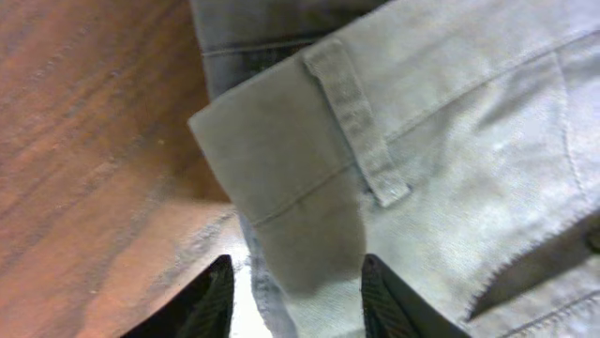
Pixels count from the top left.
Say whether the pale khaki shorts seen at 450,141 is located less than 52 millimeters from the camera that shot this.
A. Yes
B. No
B
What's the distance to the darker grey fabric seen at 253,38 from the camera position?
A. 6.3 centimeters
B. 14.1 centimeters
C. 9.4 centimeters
C
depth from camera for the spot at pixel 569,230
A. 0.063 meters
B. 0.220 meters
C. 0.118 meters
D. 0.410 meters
C
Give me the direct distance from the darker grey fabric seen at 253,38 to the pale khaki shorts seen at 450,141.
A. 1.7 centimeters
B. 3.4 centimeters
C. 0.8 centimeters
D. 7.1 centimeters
D
